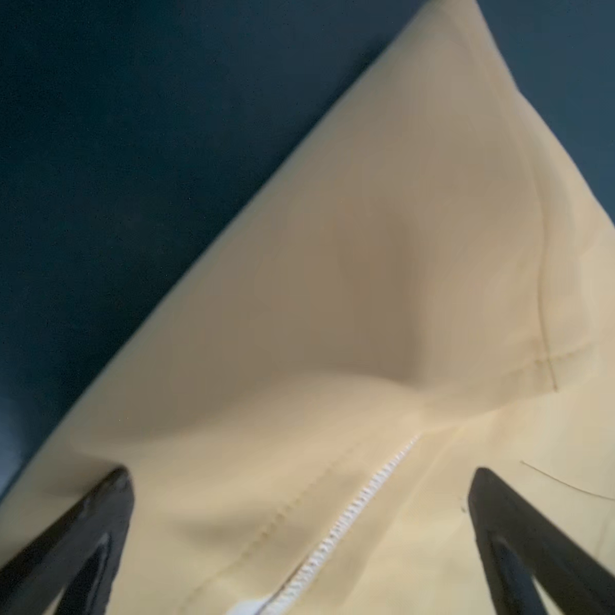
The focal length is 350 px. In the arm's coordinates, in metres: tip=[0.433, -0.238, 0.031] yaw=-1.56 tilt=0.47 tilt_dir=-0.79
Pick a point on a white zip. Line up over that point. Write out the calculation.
White zip: pixel (328, 545)
Where the gripper would land: (274, 455)
Error right in the image ≈ 0.021 m
Error up in the image ≈ -0.039 m
Image right, in the arm's axes = (cos(yaw), sin(yaw)) = (cos(-1.56), sin(-1.56)) = (0.011, -1.000)
Image up, in the arm's axes = (-sin(yaw), cos(yaw)) = (1.000, 0.011)
Move = error right × image right + error up × image up = 0.021 × (0.011, -1.000) + (-0.039) × (1.000, 0.011) = (-0.039, -0.021) m
Target = tip + move = (0.433, -0.238) + (-0.039, -0.021) = (0.394, -0.259) m
Length of the move = √((-0.039)² + (-0.021)²) = 0.044 m
Already lined up (within 0.02 m)? 0.044 ≥ 0.02, so no
